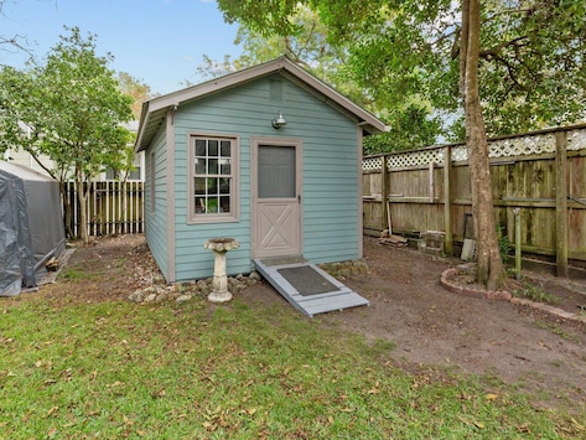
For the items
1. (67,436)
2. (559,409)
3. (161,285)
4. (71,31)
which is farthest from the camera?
(71,31)

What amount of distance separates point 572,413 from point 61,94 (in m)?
10.3

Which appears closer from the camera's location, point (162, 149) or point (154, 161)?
point (162, 149)

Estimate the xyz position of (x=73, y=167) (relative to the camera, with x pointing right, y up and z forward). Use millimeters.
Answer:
(-6915, 1643, 9184)

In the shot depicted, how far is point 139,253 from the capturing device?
7445 millimetres

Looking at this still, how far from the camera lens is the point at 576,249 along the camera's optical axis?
5.17m

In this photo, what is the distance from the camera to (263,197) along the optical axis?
216 inches

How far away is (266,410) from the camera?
2.36m

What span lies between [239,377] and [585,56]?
25.9 feet

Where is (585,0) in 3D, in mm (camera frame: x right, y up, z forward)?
(3402, 2593, 3931)

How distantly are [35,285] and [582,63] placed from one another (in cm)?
1024

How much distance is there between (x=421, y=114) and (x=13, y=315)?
35.5 ft

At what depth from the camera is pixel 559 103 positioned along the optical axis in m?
6.62

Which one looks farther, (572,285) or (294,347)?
(572,285)

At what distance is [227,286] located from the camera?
477 cm

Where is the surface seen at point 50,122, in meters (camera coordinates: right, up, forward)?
(-5.93, 2.39, 7.01)

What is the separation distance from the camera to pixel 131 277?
549 cm

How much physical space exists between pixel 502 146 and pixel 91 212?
10593mm

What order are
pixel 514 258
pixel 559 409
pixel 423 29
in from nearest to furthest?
1. pixel 559 409
2. pixel 514 258
3. pixel 423 29

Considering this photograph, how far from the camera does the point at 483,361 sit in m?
3.20

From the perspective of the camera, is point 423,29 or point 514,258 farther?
point 423,29

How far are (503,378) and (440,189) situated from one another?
4983 millimetres

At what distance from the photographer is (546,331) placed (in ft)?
12.5
